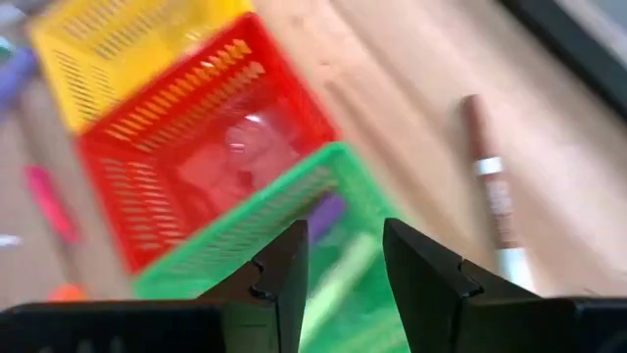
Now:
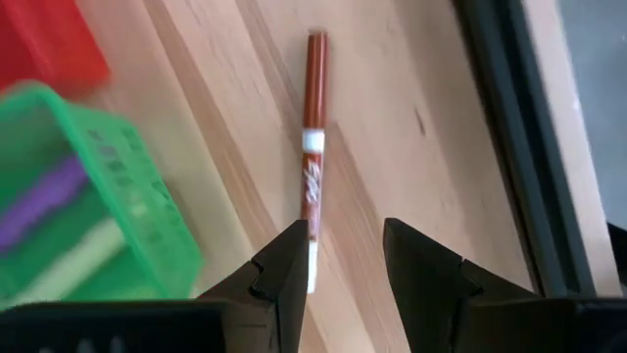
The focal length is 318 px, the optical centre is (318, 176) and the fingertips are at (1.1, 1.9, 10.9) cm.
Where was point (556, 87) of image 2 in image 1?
out of view
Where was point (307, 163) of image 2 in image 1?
[484, 185]
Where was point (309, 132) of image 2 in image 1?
[482, 160]
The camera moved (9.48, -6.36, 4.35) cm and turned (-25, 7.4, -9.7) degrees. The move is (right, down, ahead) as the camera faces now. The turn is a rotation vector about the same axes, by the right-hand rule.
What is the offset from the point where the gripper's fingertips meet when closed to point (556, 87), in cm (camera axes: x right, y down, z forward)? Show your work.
Match in image 1: out of view, so can't triangulate
Estimated depth ≈ 13.9 cm
Right of the camera = (x - centre x) × depth / focal length = (556 - 318) × 13.9 / 318 = 10.4 cm
Down from the camera = (y - centre y) × depth / focal length = (87 - 176) × 13.9 / 318 = -3.9 cm
From the fingertips = (right, down, depth) - fingertips = (10.4, -3.9, 13.9) - (1.1, 1.9, 10.9) = (9.3, -5.8, 3.0) cm
Between the fingers? no
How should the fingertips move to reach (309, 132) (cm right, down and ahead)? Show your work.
Match in image 1: (482, 160)
Lens distortion: small
With the camera's turn undone = (482, 160) rotated by (25, -7.4, 9.7) degrees = (459, 42)
Parallax in x = 459 - 309 = 150 px
Pixels from centre = 459 - 318 = 141 px
Depth = (focal length × move right - pixels from centre × move ahead) / parallax = (318 × 9.48 - 141 × 4.35) / 150 = (3014.64 - 613.35) / 150 = 2401.29 / 150 = 16.0 cm
Right of the camera = (x - centre x) × depth / focal length = (309 - 318) × 16.0 / 318 = -0.5 cm
Down from the camera = (y - centre y) × depth / focal length = (132 - 176) × 16.0 / 318 = -2.2 cm
From the fingertips = (right, down, depth) - fingertips = (-0.5, -2.2, 16.0) - (1.1, 1.9, 10.9) = (-1.6, -4.1, 5.1) cm
Between the fingers? no
